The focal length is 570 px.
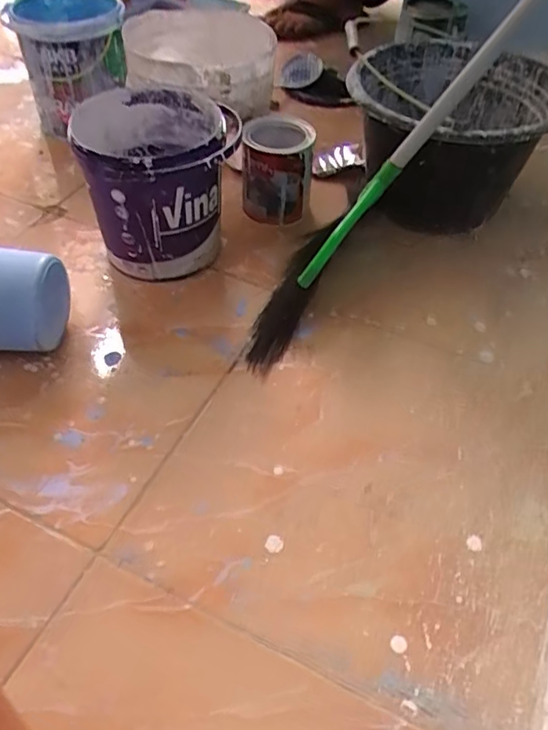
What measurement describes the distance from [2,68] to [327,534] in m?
1.235

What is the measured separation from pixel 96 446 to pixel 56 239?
380 millimetres

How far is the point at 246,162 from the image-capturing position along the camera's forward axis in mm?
825

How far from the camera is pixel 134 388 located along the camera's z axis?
2.228 feet

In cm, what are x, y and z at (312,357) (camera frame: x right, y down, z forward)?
(4.8, -0.9, 70.5)

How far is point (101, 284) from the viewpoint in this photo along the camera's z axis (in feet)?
2.541

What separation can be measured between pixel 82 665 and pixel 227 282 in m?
0.487

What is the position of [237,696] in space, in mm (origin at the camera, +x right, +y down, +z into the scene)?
(-29, 267, 462)

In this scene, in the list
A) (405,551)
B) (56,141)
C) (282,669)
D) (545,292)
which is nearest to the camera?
(282,669)

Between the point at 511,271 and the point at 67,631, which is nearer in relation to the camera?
the point at 67,631

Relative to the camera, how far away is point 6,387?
0.674 meters

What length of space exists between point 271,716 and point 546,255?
27.71 inches

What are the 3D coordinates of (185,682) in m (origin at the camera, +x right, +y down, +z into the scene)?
(-0.072, 0.260, 0.470)

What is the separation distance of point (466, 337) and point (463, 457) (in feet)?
0.575

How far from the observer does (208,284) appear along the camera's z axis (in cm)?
78.1

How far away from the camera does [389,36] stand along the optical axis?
125.7 centimetres

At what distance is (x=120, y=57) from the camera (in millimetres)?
931

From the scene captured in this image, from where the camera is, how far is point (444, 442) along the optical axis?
620 mm

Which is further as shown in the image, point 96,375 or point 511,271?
point 511,271

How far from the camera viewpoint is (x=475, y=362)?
700 millimetres

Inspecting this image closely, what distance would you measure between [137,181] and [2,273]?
182mm

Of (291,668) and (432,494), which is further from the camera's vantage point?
(432,494)

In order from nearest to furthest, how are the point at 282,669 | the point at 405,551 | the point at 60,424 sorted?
the point at 282,669, the point at 405,551, the point at 60,424
